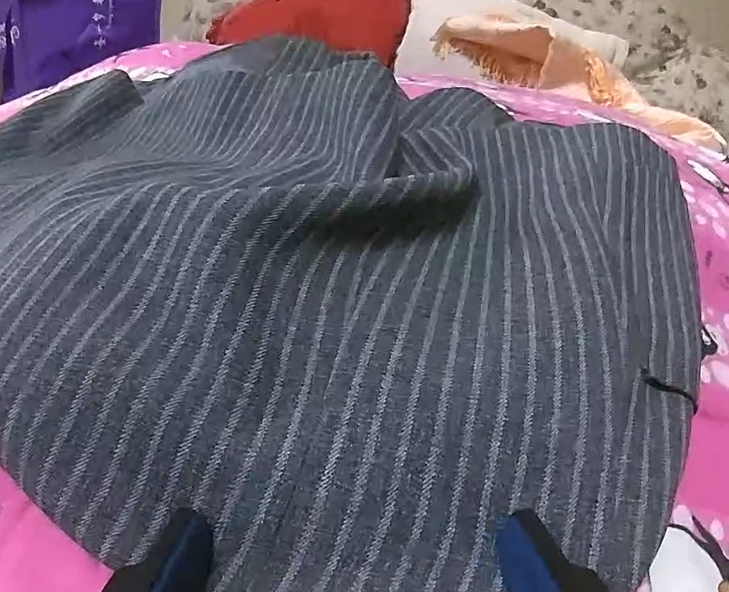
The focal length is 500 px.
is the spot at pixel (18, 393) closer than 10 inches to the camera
Yes.

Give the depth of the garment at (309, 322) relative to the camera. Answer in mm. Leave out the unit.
142

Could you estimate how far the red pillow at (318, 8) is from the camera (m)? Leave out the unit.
0.837

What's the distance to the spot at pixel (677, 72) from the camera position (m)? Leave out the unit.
0.782

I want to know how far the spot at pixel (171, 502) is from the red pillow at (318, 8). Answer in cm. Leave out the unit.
95.3

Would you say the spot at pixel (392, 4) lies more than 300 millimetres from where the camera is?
Yes.

